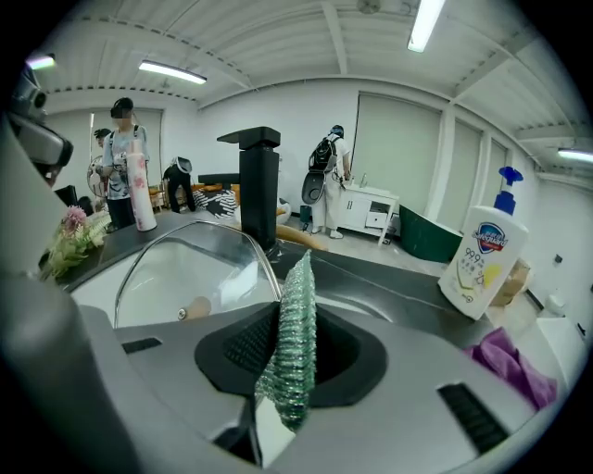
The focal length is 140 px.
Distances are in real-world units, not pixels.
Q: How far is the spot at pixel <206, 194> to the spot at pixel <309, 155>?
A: 2424 millimeters
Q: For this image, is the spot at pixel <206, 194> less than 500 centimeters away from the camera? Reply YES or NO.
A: YES
